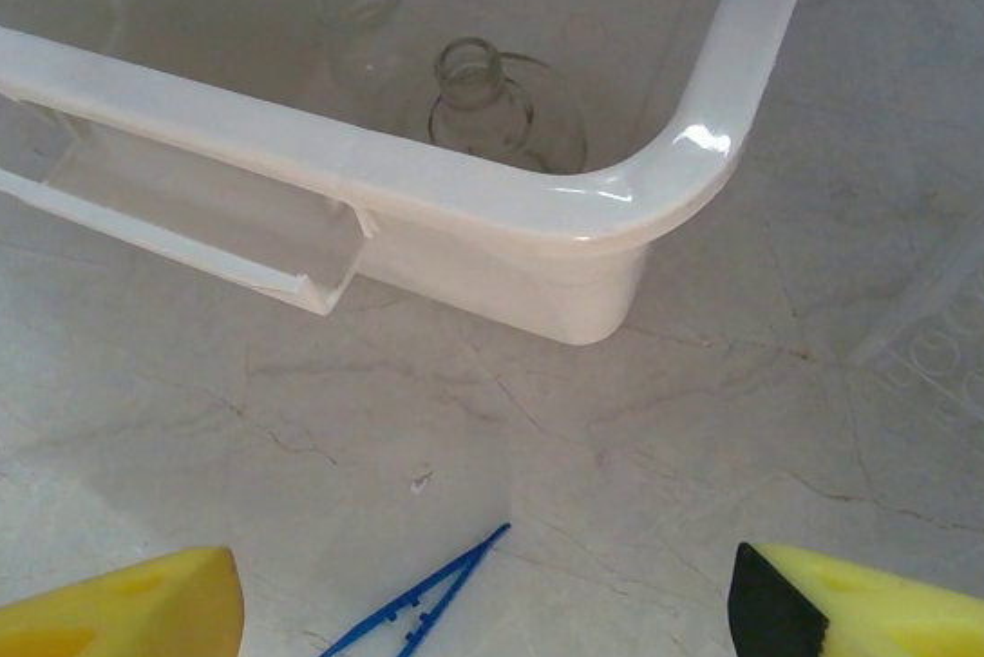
Prompt: Compute the distance from the fingertips to the blue tweezers. Give it in inches.
Response: Approximately 7.5 inches.

Prompt: Do we move right or left to line up with the white bin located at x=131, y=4?
Response: left

Prompt: Is moving up or moving down in the wrist cam view what aims the gripper at the white bin?
Response: Move up in the image.

Prompt: Along the approach axis only, how far from the fingertips to the white bin? Give it in inches.
Response: The white bin is 8.3 inches ahead.

